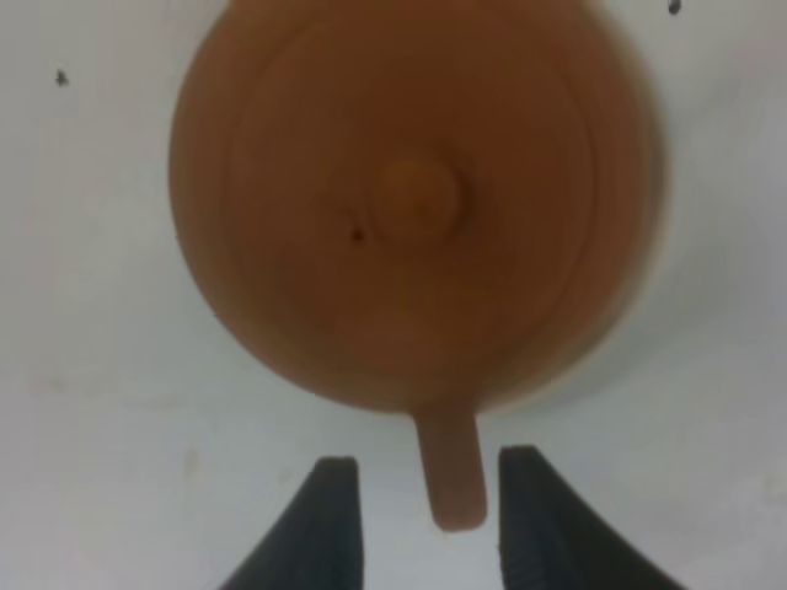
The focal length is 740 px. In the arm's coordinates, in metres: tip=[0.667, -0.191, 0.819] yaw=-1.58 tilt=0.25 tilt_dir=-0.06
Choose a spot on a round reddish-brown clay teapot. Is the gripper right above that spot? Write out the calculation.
Round reddish-brown clay teapot: pixel (364, 162)
Going straight down, the gripper lands at: (405, 385)
Offset right in the picture ~ -0.009 m
Offset up in the picture ~ 0.054 m
Picture right, in the arm's axes = (cos(yaw), sin(yaw)) = (cos(-1.58), sin(-1.58)) = (-0.009, -1.000)
Picture up, in the arm's axes = (-sin(yaw), cos(yaw)) = (1.000, -0.009)
Move = offset right * picture right + offset up * picture up = -0.009 * (-0.009, -1.000) + 0.054 * (1.000, -0.009) = (0.054, 0.009) m
Target = tip + move = (0.667, -0.191) + (0.054, 0.009) = (0.721, -0.182) m
Length of the move = sqrt(0.054**2 + 0.009**2) = 0.055 m
Lined up (within 0.02 m)? 0.055 >= 0.02, so no
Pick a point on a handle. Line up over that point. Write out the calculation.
Handle: pixel (446, 427)
Going straight down, the gripper lands at: (405, 385)
Offset right in the picture ~ 0.010 m
Offset up in the picture ~ -0.012 m
Picture right, in the arm's axes = (cos(yaw), sin(yaw)) = (cos(-1.58), sin(-1.58)) = (-0.009, -1.000)
Picture up, in the arm's axes = (-sin(yaw), cos(yaw)) = (1.000, -0.009)
Move = offset right * picture right + offset up * picture up = 0.010 * (-0.009, -1.000) + (-0.012) * (1.000, -0.009) = (-0.012, -0.010) m
Target = tip + move = (0.667, -0.191) + (-0.012, -0.010) = (0.655, -0.201) m
Length of the move = sqrt((-0.012)**2 + (-0.010)**2) = 0.016 m
Lined up already (within 0.02 m)? 0.016 < 0.02, so yes
